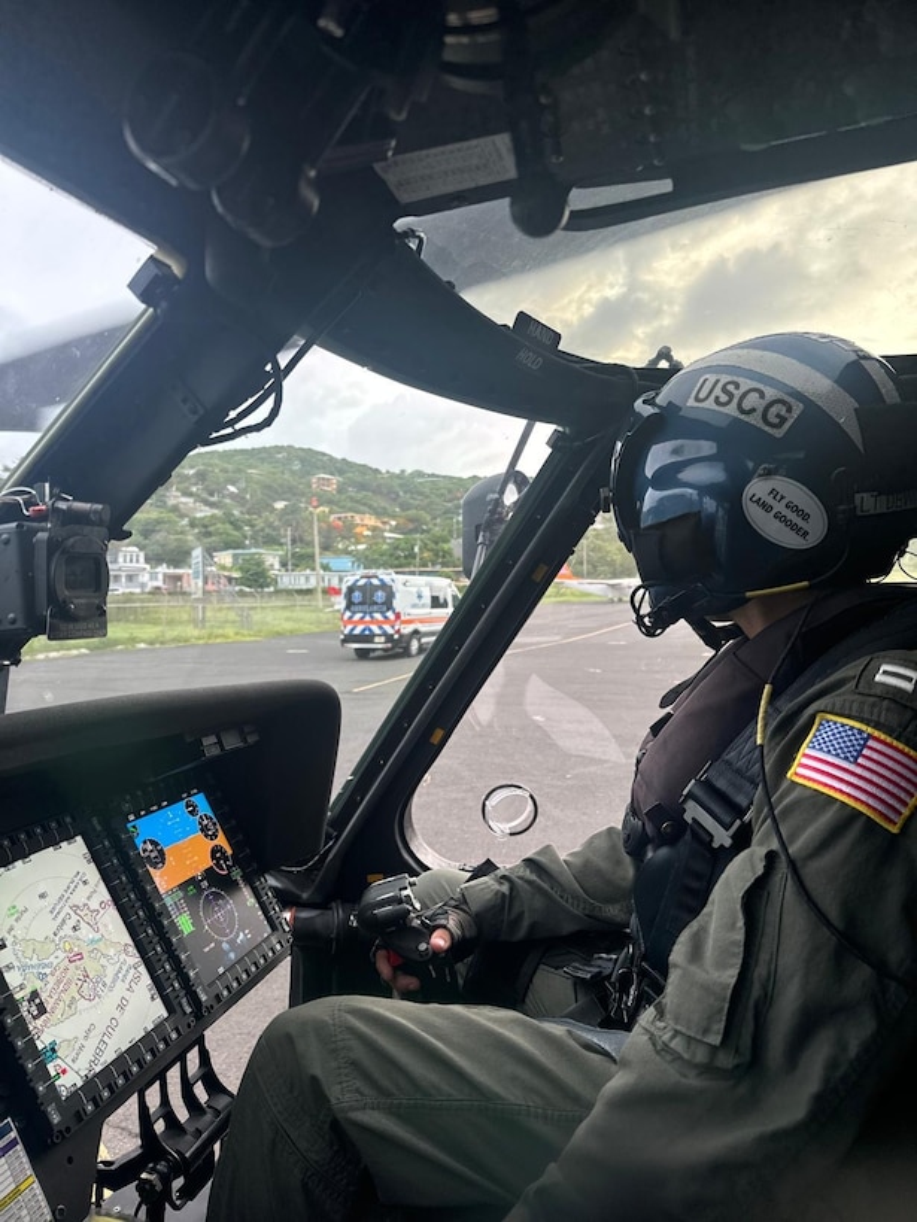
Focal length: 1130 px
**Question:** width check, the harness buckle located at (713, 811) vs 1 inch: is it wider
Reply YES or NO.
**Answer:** YES

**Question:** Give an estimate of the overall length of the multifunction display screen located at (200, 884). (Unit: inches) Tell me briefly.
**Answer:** Roughly 6.9 inches at its longest.

